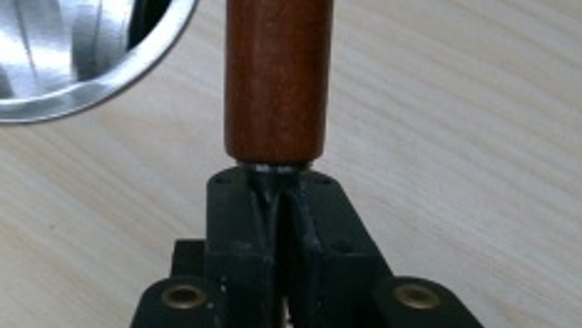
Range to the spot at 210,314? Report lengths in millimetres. 67mm.
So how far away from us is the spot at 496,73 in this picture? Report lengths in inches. 8.9in.
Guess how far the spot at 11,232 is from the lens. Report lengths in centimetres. 18.6cm.
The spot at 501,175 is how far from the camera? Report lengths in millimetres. 212mm.
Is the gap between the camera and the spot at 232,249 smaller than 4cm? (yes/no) No.
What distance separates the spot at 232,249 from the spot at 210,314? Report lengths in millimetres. 11mm.
